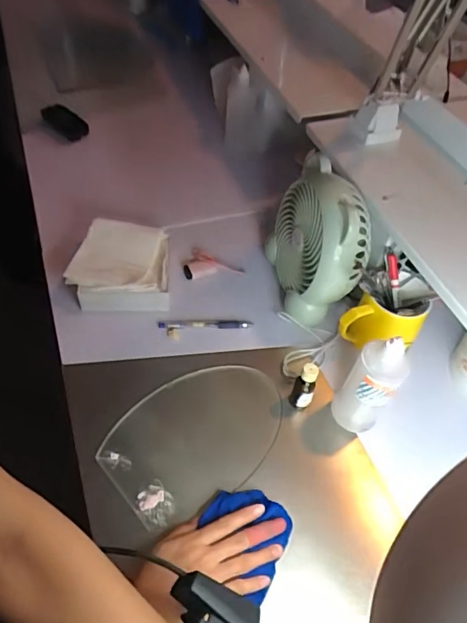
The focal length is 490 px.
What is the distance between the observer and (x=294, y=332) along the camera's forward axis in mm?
705

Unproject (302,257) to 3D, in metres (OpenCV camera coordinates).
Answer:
(0.095, -0.075, 0.677)

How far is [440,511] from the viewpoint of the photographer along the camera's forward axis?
0.675 feet

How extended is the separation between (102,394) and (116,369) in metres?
0.04

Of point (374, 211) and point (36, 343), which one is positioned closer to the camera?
point (374, 211)

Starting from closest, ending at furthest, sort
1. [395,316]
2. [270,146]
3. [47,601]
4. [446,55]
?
[47,601], [395,316], [446,55], [270,146]

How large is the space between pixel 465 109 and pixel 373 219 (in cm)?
43.6

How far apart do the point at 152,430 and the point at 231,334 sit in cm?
18.6

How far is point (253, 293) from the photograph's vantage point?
2.474ft

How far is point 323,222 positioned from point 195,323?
0.23 meters

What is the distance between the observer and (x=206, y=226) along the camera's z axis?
2.967ft

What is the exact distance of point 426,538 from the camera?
20.7cm

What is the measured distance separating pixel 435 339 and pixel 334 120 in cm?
39.5

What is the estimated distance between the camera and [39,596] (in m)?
0.32

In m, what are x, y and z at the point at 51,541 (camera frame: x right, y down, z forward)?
(-0.122, 0.155, 0.330)

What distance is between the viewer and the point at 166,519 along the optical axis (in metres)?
0.53

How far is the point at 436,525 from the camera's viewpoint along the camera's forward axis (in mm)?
205

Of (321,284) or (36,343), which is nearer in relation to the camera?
(321,284)

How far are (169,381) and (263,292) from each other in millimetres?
211

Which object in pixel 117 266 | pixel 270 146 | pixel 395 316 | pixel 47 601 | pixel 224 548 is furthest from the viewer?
pixel 270 146

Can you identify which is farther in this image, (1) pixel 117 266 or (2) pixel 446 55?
(2) pixel 446 55

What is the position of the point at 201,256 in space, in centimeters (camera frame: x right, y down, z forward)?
(-5.2, -9.0, 80.0)

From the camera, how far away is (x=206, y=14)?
1.33m
